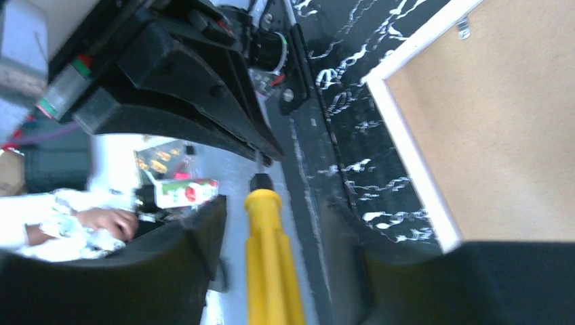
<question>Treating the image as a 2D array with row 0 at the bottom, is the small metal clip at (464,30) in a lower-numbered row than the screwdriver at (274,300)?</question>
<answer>No</answer>
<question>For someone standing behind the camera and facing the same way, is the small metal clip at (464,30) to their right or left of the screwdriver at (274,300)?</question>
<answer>Right</answer>
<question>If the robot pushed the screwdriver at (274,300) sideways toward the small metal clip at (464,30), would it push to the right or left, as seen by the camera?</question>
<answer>Right</answer>
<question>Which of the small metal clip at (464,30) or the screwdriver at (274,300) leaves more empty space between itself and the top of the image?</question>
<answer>The screwdriver</answer>
